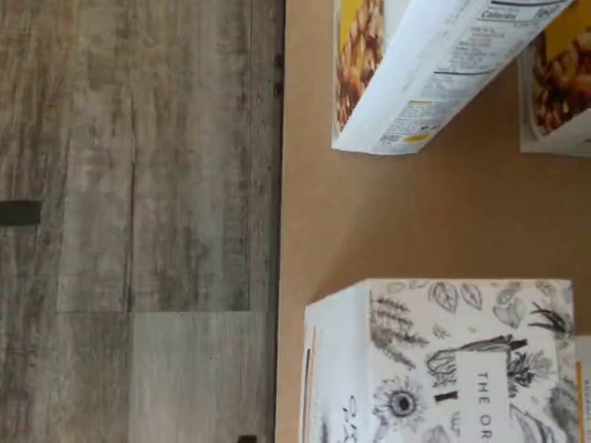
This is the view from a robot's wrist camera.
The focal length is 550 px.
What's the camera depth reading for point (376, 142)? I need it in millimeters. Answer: 341 mm
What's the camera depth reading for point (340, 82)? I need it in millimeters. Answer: 325 mm
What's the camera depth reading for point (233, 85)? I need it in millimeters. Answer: 441 mm
